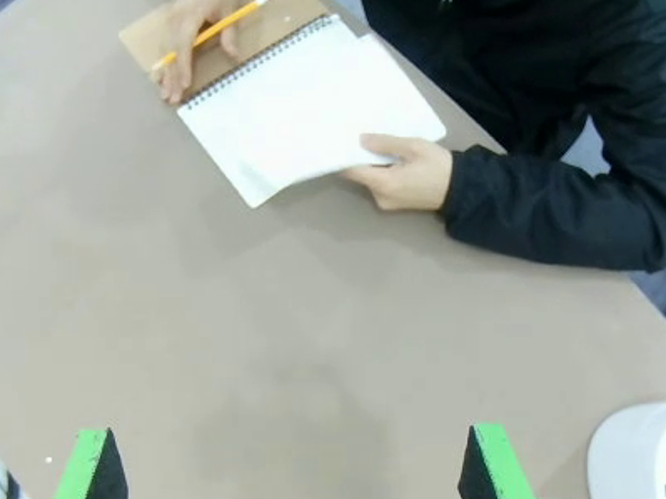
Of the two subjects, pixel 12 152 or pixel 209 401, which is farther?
pixel 12 152

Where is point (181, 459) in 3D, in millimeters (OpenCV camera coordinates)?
(-141, 191, 522)

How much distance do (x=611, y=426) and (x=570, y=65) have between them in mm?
364

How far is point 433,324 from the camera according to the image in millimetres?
566

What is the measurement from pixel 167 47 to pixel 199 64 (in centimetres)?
4.6

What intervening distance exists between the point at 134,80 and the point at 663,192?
0.567 metres

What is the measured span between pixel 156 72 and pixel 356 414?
0.417 m

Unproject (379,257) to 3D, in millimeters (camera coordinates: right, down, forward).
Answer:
(45, 8, 583)

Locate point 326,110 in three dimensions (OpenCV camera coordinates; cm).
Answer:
(-0.7, -14.5, 62.6)

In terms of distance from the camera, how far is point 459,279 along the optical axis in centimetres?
57.9

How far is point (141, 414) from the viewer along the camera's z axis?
20.96 inches

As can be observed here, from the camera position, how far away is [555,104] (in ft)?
2.209

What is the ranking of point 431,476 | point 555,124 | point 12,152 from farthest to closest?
1. point 555,124
2. point 12,152
3. point 431,476

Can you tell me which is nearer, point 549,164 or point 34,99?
point 549,164

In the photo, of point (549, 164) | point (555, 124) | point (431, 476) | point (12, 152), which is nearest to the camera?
point (431, 476)

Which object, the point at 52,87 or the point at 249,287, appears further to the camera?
the point at 52,87

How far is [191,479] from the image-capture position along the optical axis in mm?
517

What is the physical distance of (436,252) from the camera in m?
0.587

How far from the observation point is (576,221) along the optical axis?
1.787 ft

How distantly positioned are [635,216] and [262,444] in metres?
0.418

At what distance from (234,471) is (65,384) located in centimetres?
18.4

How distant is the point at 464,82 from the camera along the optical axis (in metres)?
0.728

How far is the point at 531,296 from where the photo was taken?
1.896 ft
